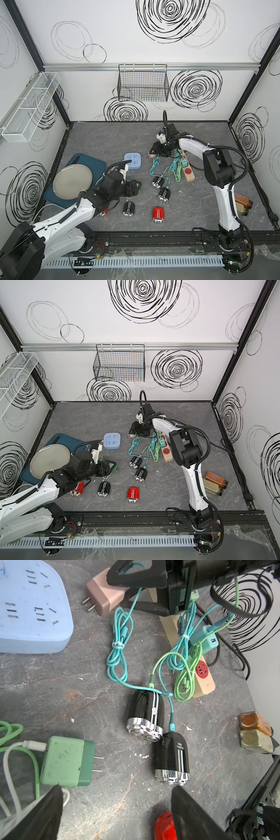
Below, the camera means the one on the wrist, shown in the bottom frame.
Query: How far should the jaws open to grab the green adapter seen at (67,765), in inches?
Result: 1.9 in
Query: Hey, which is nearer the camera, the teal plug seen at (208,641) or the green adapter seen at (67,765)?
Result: the green adapter
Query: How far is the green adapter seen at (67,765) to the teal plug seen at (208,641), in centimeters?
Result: 29.0 cm
